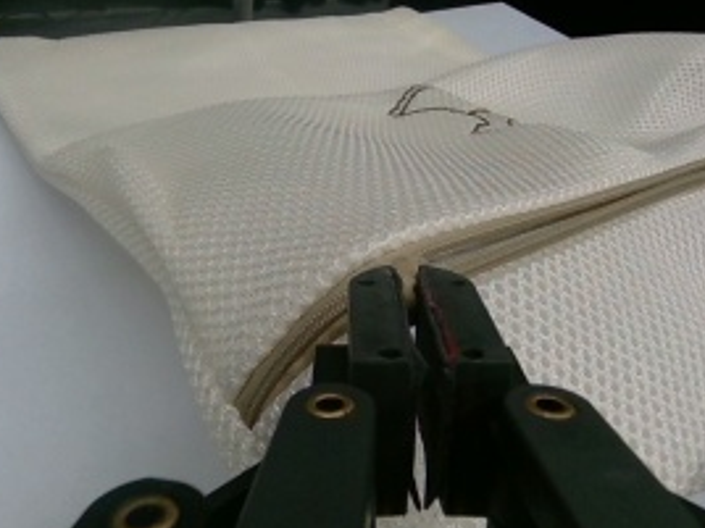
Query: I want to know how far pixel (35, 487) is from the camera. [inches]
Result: 7.2 in
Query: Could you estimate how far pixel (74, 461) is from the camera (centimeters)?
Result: 19.2 cm
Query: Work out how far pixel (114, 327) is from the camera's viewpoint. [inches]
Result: 9.2 in
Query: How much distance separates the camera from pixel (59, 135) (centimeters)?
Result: 31.2 cm
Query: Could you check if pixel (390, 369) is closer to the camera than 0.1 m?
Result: yes
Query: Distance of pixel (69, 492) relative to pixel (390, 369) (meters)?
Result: 0.157 m
